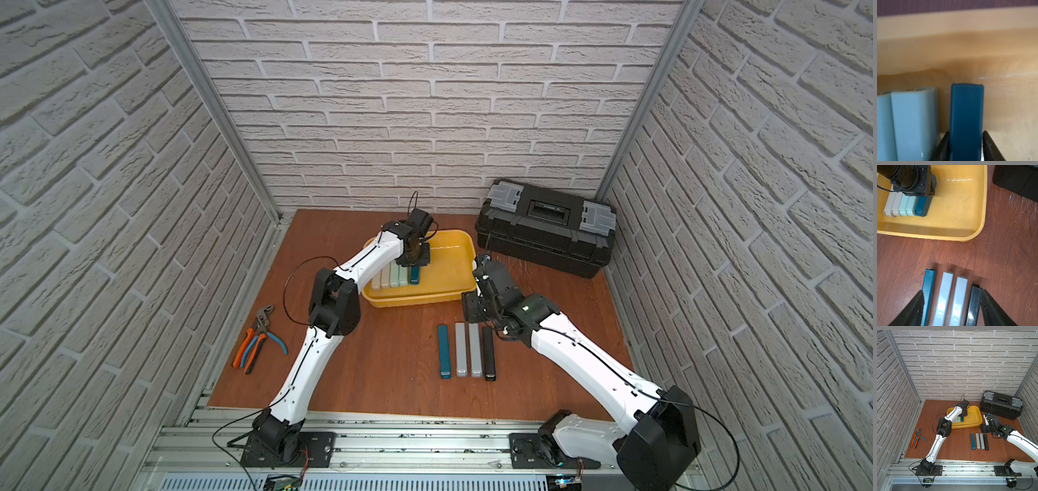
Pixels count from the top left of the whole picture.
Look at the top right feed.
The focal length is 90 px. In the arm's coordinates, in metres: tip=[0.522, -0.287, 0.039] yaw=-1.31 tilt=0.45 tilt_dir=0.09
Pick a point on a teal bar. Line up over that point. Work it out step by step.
Teal bar: at (966, 108)
Going straight down, the gripper lands at: (968, 132)
Gap right in the image ≈ -0.003 m
Gap up in the image ≈ 0.029 m
Image right, in the arm's axes = (cos(yaw), sin(yaw)) = (cos(-1.31), sin(-1.31)) = (0.258, -0.966)
Image up, in the arm's axes = (-sin(yaw), cos(yaw)) = (0.966, 0.258)
Move = gap right * image right + gap up * image up = -0.003 * (0.258, -0.966) + 0.029 * (0.966, 0.258) = (0.027, 0.010) m
Goal = tip + move = (0.522, -0.287) + (0.027, 0.010) = (0.549, -0.277) m
Distance to move = sqrt(0.027^2 + 0.010^2) = 0.029 m
Lined up before moving (within 0.02 m)? 0.029 >= 0.02, so no
